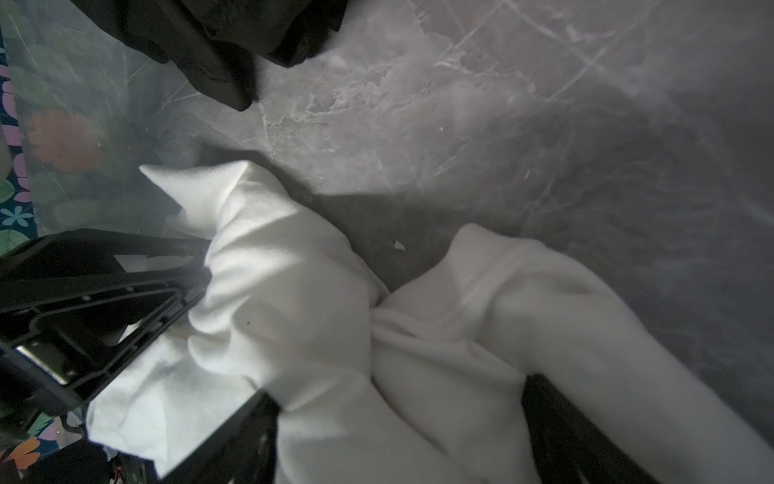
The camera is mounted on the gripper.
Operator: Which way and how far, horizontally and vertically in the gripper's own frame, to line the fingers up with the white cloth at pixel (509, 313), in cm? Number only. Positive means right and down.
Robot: (3.6, -2.5)
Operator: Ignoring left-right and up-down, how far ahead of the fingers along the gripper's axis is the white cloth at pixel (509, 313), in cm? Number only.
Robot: 0.7
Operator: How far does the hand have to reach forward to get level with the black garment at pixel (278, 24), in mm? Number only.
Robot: 54
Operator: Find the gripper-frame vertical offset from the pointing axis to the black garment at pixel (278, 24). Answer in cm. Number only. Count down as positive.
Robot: -10.6
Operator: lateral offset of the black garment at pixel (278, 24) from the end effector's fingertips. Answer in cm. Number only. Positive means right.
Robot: -4.3
